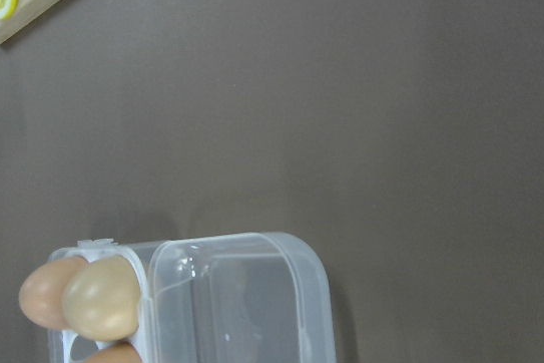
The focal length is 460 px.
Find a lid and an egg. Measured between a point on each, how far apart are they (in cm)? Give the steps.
Lid: pixel (241, 327), depth ~ 23.0 cm
Egg: pixel (43, 287), depth ~ 25.7 cm
Gap across the image ~ 11.2 cm
Depth gap = 25.7 - 23.0 = 2.7 cm
Straight-line distance = sqrt(gap across the image**2 + depth gap**2) = sqrt(11.2**2 + 2.7**2) = 11.5 cm
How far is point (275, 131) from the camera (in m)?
0.227
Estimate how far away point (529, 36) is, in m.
0.158
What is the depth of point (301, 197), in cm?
21.8
